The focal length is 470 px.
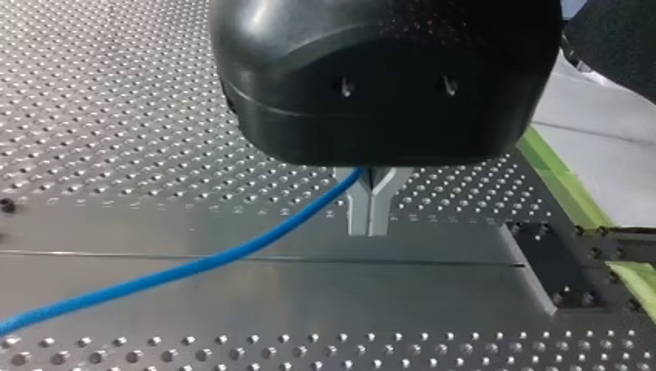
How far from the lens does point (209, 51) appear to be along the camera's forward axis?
60.7 cm

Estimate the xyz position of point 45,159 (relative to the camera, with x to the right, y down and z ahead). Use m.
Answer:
(-0.241, -0.034, 0.395)

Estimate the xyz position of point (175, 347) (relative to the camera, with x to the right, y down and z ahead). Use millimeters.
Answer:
(-97, 91, 291)

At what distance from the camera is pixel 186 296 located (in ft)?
1.051

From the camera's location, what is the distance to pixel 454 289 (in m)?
0.375

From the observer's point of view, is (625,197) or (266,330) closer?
(266,330)

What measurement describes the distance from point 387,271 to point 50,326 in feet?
0.767

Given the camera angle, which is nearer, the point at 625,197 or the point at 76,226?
the point at 76,226

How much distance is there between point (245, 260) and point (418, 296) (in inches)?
5.33

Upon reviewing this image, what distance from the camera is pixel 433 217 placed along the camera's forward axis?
439mm

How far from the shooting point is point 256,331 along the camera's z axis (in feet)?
1.018

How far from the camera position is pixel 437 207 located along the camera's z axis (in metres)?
0.453

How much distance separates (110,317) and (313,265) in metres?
0.144

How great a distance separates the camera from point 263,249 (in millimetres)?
366

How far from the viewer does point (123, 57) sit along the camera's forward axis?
550mm

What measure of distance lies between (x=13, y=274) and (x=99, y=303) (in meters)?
0.063

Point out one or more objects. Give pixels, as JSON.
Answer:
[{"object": "cable", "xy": [192, 268]}]

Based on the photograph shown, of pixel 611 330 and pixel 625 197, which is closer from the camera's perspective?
pixel 611 330
